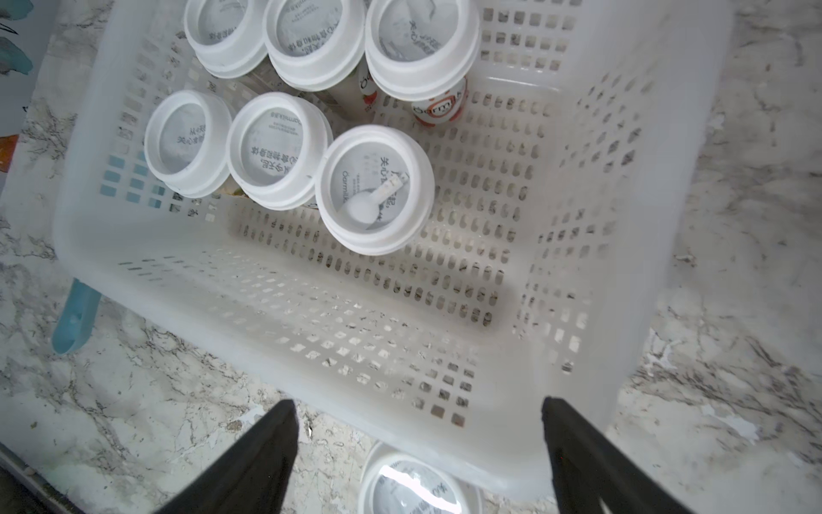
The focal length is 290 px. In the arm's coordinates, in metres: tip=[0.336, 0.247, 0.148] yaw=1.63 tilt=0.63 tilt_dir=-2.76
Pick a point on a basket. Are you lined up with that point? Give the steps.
Basket: at (426, 341)
Going straight down, the gripper lands at: (445, 362)
Gap right in the picture ~ -0.017 m
Gap up in the picture ~ 0.008 m
Picture right, in the arm's axes = (cos(yaw), sin(yaw)) = (cos(1.63), sin(1.63)) = (-0.059, 0.998)
Picture up, in the arm's axes = (-sin(yaw), cos(yaw)) = (-0.998, -0.059)
Move = gap right * picture right + gap up * picture up = -0.017 * (-0.059, 0.998) + 0.008 * (-0.998, -0.059) = (-0.007, -0.017) m
Target = tip + move = (0.336, 0.247) + (-0.007, -0.017) = (0.329, 0.230) m
Length of the move = sqrt((-0.007)**2 + (-0.017)**2) = 0.018 m
Lined up (within 0.02 m)? 0.018 < 0.02, so yes
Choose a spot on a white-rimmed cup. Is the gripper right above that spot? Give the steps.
White-rimmed cup: at (372, 152)
Going straight down, the gripper lands at: (445, 362)
Gap right in the picture ~ -0.038 m
Gap up in the picture ~ 0.115 m
Picture right, in the arm's axes = (cos(yaw), sin(yaw)) = (cos(1.63), sin(1.63)) = (-0.059, 0.998)
Picture up, in the arm's axes = (-sin(yaw), cos(yaw)) = (-0.998, -0.059)
Move = gap right * picture right + gap up * picture up = -0.038 * (-0.059, 0.998) + 0.115 * (-0.998, -0.059) = (-0.113, -0.045) m
Target = tip + move = (0.336, 0.247) + (-0.113, -0.045) = (0.223, 0.202) m
Length of the move = sqrt((-0.113)**2 + (-0.045)**2) = 0.122 m
Lined up (within 0.02 m)? 0.122 >= 0.02, so no
